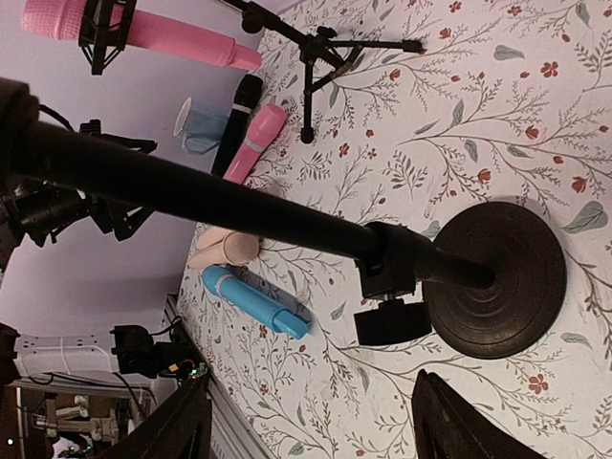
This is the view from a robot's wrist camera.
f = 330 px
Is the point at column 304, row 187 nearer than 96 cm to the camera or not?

yes

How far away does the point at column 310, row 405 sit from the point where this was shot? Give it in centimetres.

31.7 cm

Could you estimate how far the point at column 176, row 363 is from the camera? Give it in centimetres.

50.8 cm

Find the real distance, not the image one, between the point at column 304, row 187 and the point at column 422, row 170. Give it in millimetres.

167 mm

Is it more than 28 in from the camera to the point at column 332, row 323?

no

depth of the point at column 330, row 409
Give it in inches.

11.6 in

